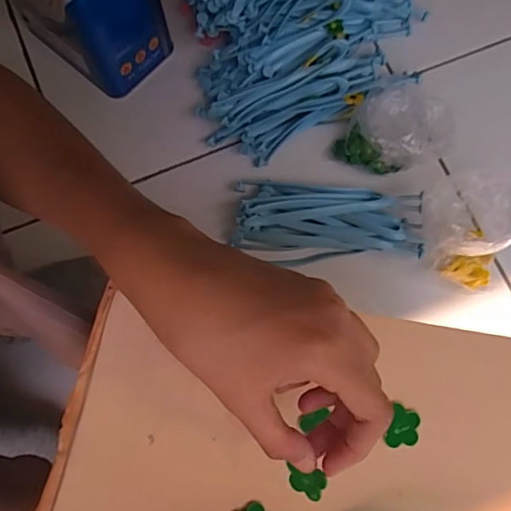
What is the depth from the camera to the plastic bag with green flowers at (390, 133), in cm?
57.8
